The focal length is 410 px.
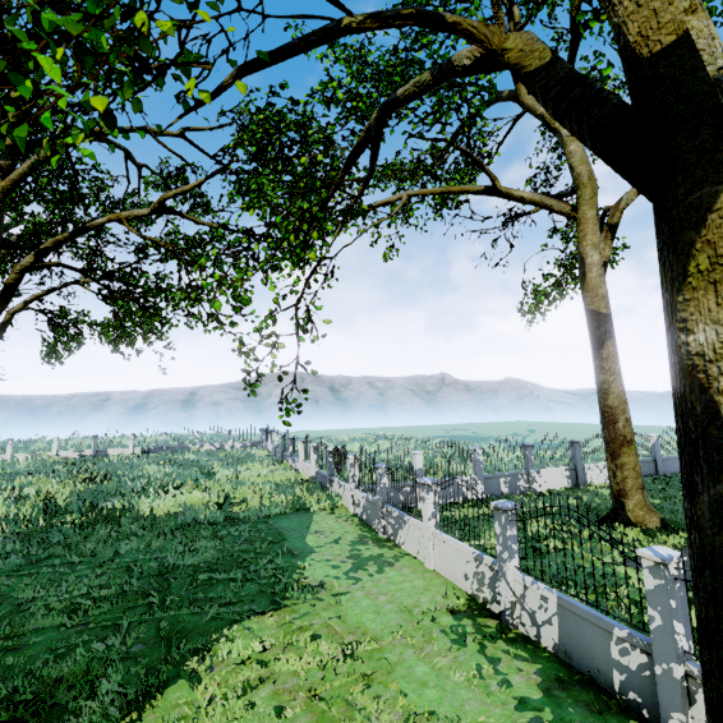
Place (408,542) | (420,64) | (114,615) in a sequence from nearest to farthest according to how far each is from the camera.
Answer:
(114,615) → (408,542) → (420,64)

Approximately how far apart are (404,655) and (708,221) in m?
8.05

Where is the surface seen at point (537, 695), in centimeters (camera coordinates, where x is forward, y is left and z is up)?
(654, -268, -510)

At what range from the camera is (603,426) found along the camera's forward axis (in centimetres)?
1586

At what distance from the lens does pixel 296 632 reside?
803cm

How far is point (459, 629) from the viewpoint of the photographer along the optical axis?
27.3 ft

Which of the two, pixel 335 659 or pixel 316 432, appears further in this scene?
pixel 316 432

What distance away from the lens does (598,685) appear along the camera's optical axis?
271 inches

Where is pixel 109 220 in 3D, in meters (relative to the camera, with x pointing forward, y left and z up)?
(14.46, 9.18, 5.14)

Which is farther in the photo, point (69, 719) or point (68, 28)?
point (69, 719)

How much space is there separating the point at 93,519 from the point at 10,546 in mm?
3077

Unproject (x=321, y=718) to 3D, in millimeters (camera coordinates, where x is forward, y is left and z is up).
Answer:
(6083, 589, -5113)

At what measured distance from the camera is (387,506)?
14.4m

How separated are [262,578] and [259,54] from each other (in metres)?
11.3

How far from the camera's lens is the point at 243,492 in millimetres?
20773

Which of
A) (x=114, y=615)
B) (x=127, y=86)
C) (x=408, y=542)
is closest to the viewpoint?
(x=127, y=86)

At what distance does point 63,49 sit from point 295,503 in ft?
56.4

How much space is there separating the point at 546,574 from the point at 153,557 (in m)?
11.3

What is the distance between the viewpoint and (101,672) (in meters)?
7.03

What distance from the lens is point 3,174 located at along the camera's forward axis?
49.4 ft

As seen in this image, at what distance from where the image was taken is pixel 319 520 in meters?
16.4

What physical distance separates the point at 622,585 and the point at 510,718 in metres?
6.68

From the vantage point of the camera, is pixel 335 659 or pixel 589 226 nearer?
pixel 335 659
